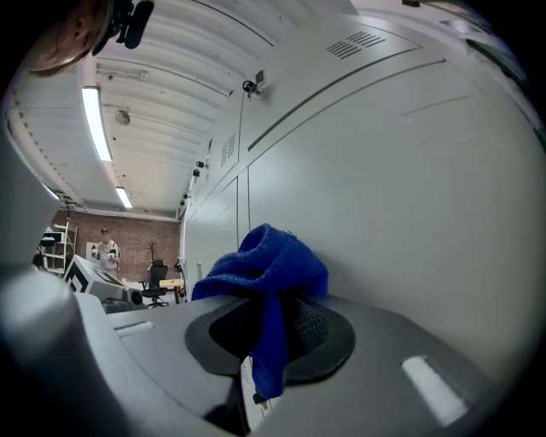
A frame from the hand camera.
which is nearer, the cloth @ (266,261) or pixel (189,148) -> The cloth @ (266,261) is in front.
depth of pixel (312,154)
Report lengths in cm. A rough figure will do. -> It's roughly 10 centimetres from the lens.
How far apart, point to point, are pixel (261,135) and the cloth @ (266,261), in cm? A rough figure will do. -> About 17 centimetres apart.
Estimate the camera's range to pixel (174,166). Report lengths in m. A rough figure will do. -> Roughly 2.03 metres from the viewpoint.
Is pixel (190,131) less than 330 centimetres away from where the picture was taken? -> Yes.
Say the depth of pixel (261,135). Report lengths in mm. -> About 162 millimetres.
